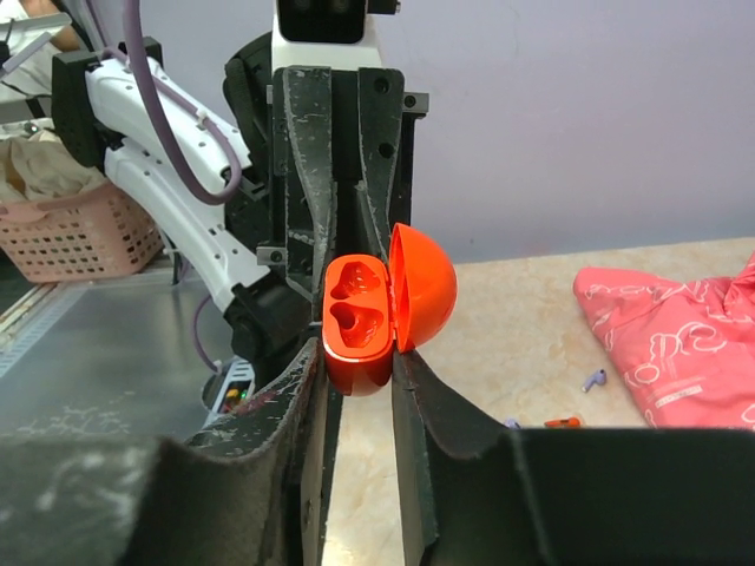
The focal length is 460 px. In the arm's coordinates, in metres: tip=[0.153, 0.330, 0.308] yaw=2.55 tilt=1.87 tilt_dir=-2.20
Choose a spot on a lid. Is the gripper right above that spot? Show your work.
Lid: at (422, 276)
Spot straight below the gripper: (365, 349)
Error right in the image ≈ 0.019 m
Error up in the image ≈ -0.005 m, after correcting for the viewing angle (in raw pixels, the point is above the landing spot)
Image right, in the arm's axes = (cos(yaw), sin(yaw)) = (cos(2.55), sin(2.55)) = (-0.830, 0.558)
Image up, in the arm's axes = (-sin(yaw), cos(yaw)) = (-0.558, -0.830)
Move = error right × image right + error up × image up = 0.019 × (-0.830, 0.558) + (-0.005) × (-0.558, -0.830) = (-0.013, 0.015) m
Goal = tip + move = (0.153, 0.330) + (-0.013, 0.015) = (0.140, 0.345) m
Length of the move = √((-0.013)² + 0.015²) = 0.01985 m
Lined up (within 0.02 m)? 0.01985 < 0.02, so yes
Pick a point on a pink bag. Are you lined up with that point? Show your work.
Pink bag: at (677, 341)
Spot straight below the gripper: (365, 349)
Error right in the image ≈ 0.266 m
Error up in the image ≈ 0.214 m
Image right, in the arm's axes = (cos(yaw), sin(yaw)) = (cos(2.55), sin(2.55)) = (-0.830, 0.558)
Image up, in the arm's axes = (-sin(yaw), cos(yaw)) = (-0.558, -0.830)
Move = error right × image right + error up × image up = 0.266 × (-0.830, 0.558) + 0.214 × (-0.558, -0.830) = (-0.340, -0.029) m
Goal = tip + move = (0.153, 0.330) + (-0.340, -0.029) = (-0.187, 0.301) m
Length of the move = √((-0.340)² + (-0.029)²) = 0.341 m
Lined up (within 0.02 m)? 0.341 ≥ 0.02, so no
